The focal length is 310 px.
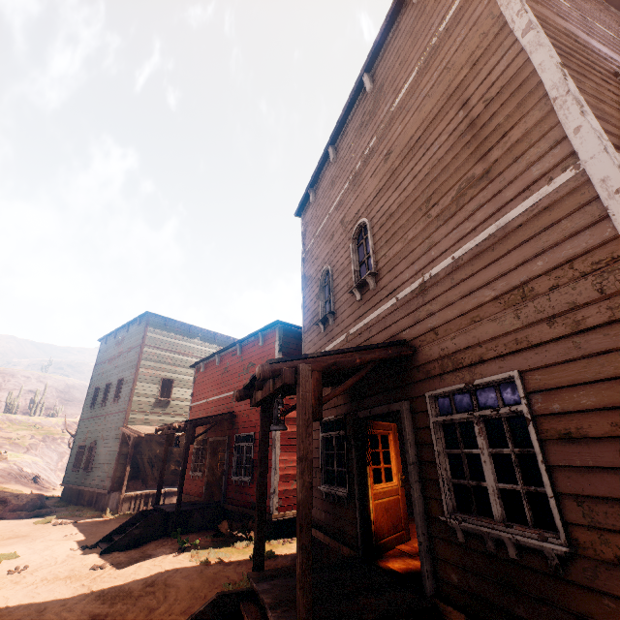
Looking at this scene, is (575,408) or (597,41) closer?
(575,408)

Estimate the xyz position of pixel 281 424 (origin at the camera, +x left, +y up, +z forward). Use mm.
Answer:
(375, -1504, 4062)

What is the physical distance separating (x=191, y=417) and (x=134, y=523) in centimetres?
560

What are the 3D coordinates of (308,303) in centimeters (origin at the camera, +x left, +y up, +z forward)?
(5, 20, 988)

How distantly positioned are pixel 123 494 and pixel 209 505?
22.6 feet

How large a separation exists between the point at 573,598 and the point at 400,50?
8616 millimetres

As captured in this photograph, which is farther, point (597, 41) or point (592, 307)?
point (597, 41)

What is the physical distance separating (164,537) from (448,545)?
1006 centimetres

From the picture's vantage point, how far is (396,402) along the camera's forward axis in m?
4.82

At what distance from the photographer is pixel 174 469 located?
18.9 meters

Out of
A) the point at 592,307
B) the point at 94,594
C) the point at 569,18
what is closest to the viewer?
the point at 592,307

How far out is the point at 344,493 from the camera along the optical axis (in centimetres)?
598

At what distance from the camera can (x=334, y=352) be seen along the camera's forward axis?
4441mm

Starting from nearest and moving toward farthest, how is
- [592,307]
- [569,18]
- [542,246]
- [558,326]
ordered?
[592,307]
[558,326]
[542,246]
[569,18]

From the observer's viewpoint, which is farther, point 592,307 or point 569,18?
point 569,18

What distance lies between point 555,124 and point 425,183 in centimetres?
198

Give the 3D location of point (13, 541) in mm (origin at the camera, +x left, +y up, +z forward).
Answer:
(10124, -7878, 10570)

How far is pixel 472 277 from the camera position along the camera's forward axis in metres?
3.91

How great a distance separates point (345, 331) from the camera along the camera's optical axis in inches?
280

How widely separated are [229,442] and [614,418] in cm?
1209

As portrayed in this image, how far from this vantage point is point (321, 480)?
718 centimetres

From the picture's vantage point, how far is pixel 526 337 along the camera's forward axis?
10.3ft

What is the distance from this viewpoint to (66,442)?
38.1m
